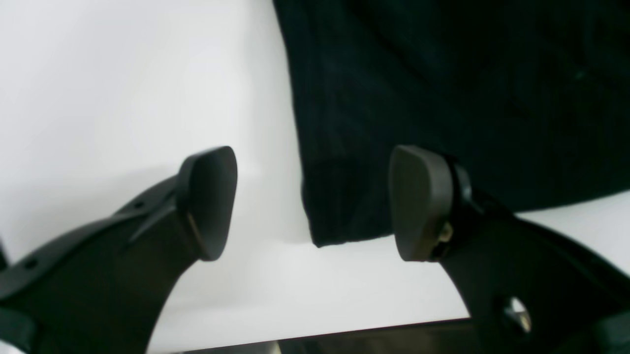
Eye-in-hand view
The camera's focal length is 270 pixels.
how far the point at x=219, y=311 from the point at x=147, y=76
Use mm. About 183 millimeters
how far the point at x=413, y=99 from the point at x=303, y=53
Use mm. About 65 millimeters
how far the point at x=534, y=119 from the point at x=488, y=77
Use mm. About 32 millimeters
I'd like the distance from the camera to the point at x=303, y=53. Use mm. About 148 millimeters
How far is the point at x=413, y=99 from where the picture was taken (mm)? About 144 millimeters
